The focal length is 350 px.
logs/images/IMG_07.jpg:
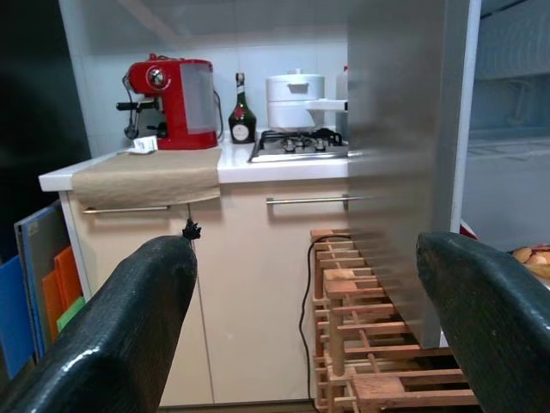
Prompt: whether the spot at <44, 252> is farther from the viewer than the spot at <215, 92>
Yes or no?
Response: No

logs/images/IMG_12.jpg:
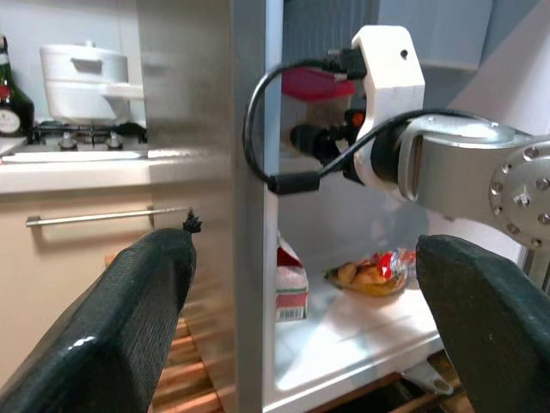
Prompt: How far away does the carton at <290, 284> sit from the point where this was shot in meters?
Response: Roughly 0.381 m

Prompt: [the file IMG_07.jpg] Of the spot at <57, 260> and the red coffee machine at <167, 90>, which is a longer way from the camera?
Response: The red coffee machine at <167, 90>

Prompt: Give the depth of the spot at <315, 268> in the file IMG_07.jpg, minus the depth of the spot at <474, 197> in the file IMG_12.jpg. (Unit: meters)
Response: 0.678 m

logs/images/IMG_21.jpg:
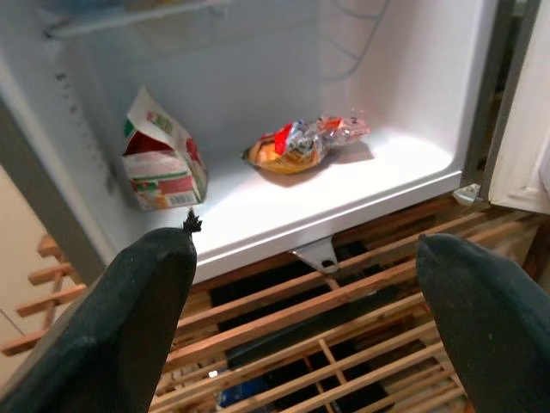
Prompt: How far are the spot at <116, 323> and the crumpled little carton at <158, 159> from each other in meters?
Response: Roughly 0.305 m

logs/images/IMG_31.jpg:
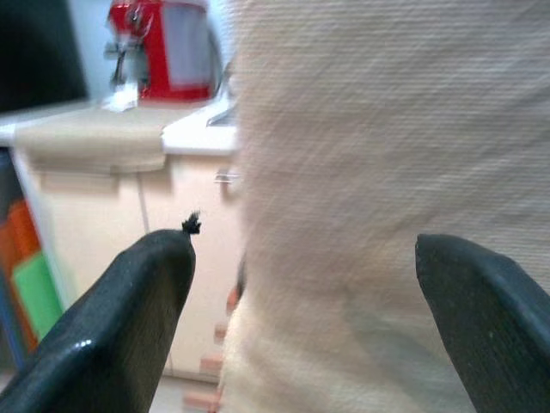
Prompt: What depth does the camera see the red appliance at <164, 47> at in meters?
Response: Roughly 0.880 m

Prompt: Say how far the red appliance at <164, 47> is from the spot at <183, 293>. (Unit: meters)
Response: Roughly 0.933 m

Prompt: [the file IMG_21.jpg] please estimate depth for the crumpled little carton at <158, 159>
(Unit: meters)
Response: Roughly 0.343 m

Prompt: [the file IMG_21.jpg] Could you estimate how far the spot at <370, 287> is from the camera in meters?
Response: Roughly 0.328 m

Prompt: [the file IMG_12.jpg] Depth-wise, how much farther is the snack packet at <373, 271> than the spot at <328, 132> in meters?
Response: Roughly 0.101 m

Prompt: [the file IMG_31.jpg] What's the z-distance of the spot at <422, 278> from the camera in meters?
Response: Roughly 0.098 m

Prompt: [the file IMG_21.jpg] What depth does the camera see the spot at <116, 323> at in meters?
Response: Roughly 0.059 m

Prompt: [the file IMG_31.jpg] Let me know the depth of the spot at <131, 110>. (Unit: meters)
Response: Roughly 0.865 m

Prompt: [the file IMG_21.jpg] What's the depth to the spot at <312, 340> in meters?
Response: Roughly 0.472 m

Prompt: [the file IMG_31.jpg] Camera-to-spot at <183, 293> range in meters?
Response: Roughly 0.093 m

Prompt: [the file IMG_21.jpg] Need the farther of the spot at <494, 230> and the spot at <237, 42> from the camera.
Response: The spot at <237, 42>

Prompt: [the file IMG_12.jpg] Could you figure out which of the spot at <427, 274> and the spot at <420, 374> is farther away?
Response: The spot at <420, 374>

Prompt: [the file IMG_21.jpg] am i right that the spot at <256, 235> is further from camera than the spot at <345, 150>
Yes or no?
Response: No

